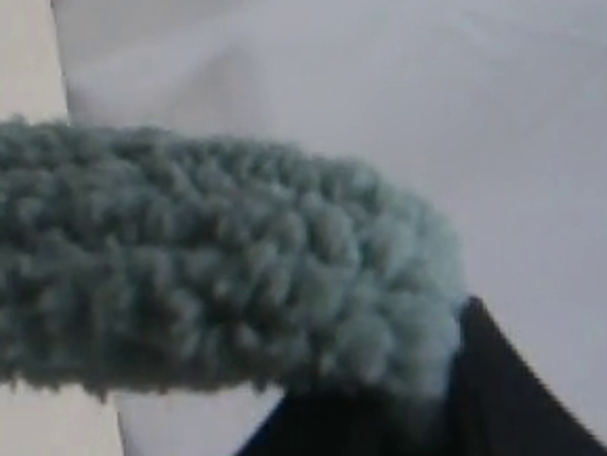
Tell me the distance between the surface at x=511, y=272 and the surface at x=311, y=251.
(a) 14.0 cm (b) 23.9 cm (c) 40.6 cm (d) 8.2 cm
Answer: (c)
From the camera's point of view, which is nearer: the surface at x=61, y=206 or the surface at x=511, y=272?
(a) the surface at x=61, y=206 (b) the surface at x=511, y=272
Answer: (a)
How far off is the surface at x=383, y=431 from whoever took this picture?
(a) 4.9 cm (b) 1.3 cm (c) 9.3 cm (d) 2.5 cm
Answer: (c)
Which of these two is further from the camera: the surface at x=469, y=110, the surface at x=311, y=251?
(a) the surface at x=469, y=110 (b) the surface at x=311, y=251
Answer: (a)
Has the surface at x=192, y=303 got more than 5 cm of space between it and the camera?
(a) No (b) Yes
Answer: (b)
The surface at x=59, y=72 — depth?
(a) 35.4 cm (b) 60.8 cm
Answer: (b)
